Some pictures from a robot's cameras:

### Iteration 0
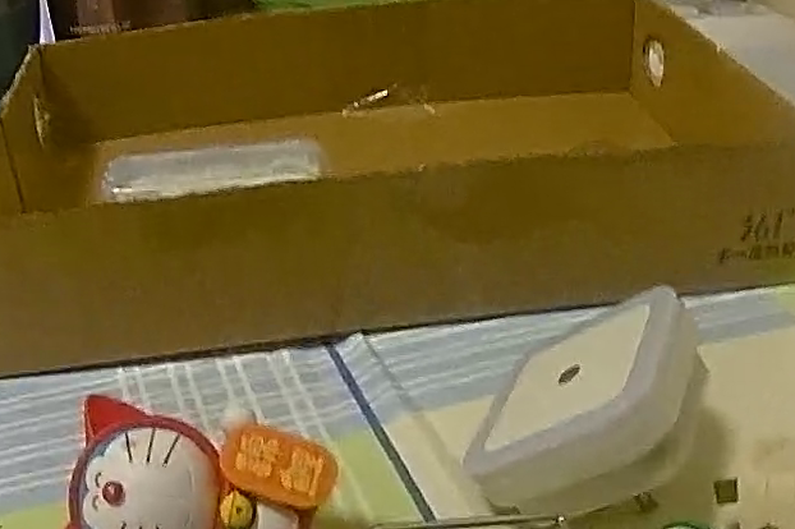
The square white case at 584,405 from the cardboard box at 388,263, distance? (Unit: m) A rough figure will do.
0.11

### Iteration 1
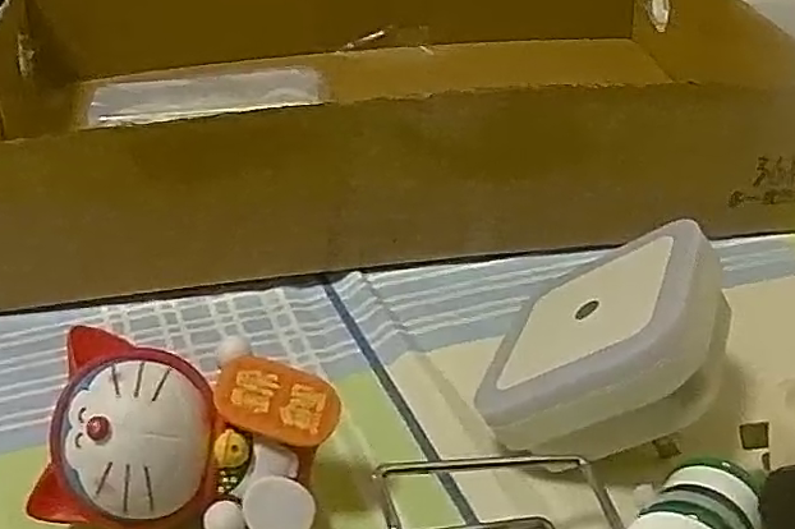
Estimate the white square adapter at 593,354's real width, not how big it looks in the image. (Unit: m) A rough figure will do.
0.07
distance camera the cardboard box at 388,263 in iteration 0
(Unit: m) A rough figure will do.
0.33
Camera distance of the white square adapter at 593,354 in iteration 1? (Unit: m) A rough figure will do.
0.22
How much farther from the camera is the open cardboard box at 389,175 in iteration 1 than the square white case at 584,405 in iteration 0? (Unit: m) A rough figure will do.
0.06
